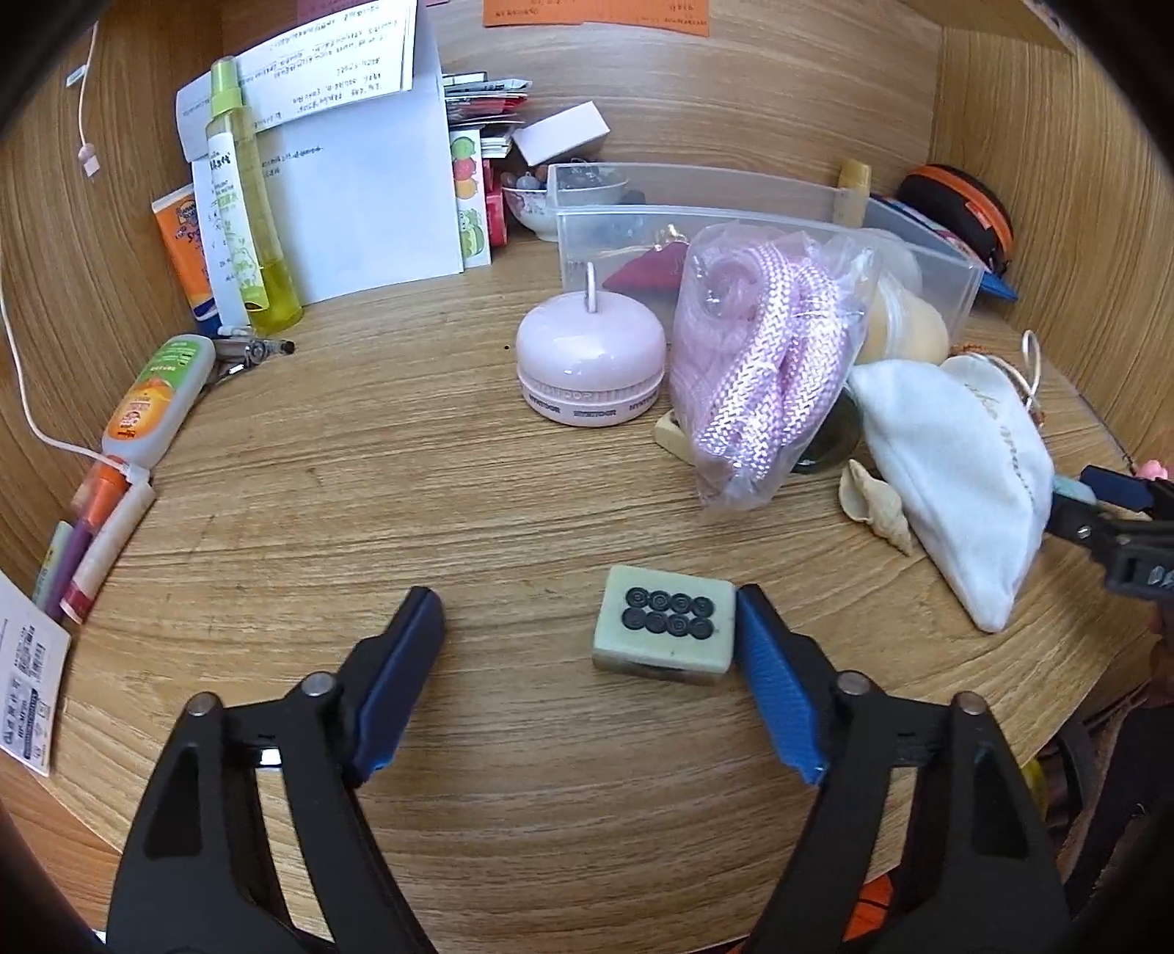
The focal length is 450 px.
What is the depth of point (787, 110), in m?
0.322
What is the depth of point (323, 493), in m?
0.155
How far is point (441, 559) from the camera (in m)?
0.136
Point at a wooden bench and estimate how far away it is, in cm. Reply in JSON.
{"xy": [366, 470], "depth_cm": 16.3}
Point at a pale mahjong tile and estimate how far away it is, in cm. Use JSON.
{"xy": [664, 632], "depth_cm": 10.2}
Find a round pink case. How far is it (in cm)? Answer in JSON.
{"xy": [591, 362], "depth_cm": 15.9}
